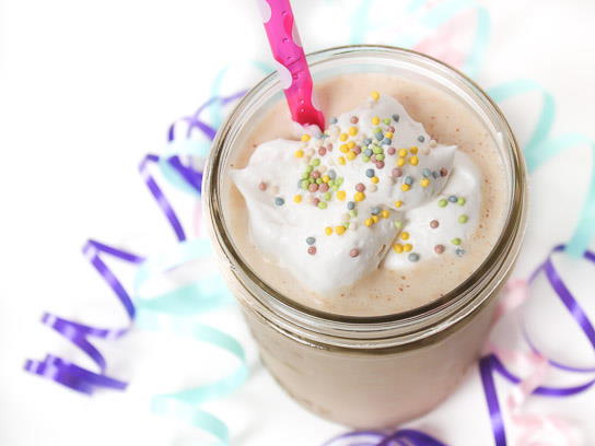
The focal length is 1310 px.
will need to grip the glass mason jar, how wide is it
(in cm) Leave out the unit.
8.0
Need to know how long the whipped cream topping is before moving on. (in cm) Leave out the unit.
6.3
What's the length of the vector from the whipped cream topping at (358, 197) to the milkshake at (370, 231) (cm)? Leave out the unit.
1.0
Width across the milkshake at (370, 231), please. (in cm) Leave out the unit.
8.4
i need the depth for the whipped cream topping
(in cm) Leave out the unit.
35.1
To pick up the jar rim, how wide is it across (cm)? Leave out the unit.
8.5
